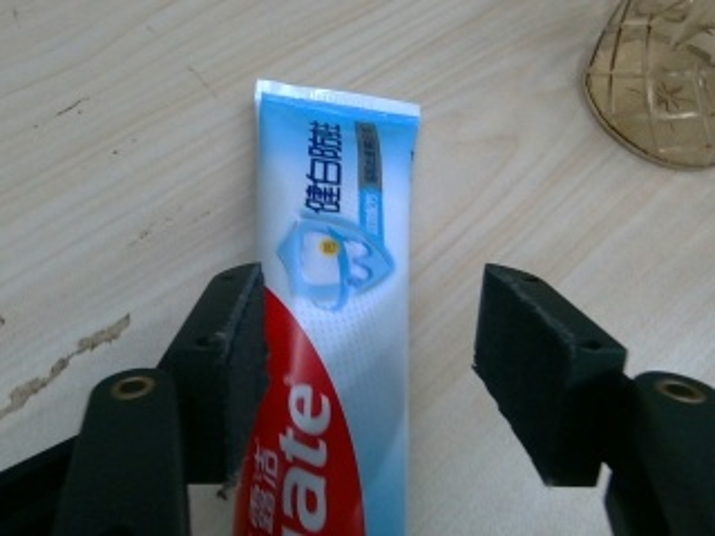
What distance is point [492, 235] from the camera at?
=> It's about 6.6 in away.
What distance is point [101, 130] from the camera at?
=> It's about 6.5 in away.
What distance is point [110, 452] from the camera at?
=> It's about 2.2 in away.
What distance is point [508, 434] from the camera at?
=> It's about 5.7 in away.
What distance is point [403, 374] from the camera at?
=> It's about 5.0 in away.
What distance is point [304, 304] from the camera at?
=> It's about 4.9 in away.
